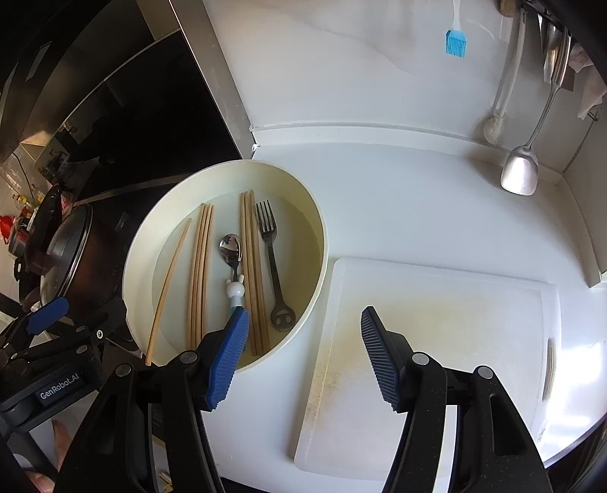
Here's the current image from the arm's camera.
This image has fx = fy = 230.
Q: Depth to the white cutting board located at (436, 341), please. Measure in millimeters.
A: roughly 228 millimetres
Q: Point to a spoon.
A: (231, 250)
